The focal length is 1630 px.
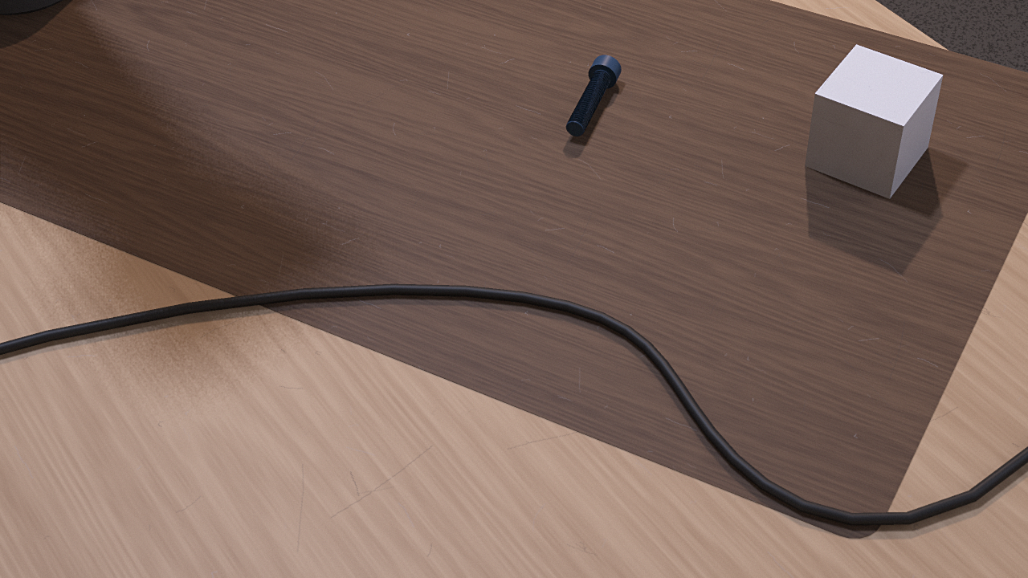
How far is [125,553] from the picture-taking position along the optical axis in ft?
2.152

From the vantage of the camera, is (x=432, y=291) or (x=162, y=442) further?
(x=432, y=291)

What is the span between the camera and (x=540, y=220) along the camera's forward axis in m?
0.789

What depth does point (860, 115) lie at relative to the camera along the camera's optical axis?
77.3cm

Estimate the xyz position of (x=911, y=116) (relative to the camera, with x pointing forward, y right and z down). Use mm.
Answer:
(768, 187, -81)

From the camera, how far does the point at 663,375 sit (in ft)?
2.342

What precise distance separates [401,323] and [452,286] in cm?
2.9

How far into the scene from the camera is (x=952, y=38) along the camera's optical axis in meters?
2.166

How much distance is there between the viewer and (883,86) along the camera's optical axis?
78.3 cm

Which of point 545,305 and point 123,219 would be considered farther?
point 123,219

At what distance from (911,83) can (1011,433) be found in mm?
186

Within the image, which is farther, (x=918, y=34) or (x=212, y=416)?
(x=918, y=34)

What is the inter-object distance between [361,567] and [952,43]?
1.696 meters

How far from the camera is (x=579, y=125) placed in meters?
0.822

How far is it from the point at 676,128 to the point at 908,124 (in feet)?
0.402

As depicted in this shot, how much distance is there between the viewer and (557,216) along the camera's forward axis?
0.791 metres

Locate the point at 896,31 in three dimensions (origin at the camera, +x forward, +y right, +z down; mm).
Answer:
(890, 209, -140)

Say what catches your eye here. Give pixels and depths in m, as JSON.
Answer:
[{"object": "bolt", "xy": [593, 92], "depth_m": 0.838}]
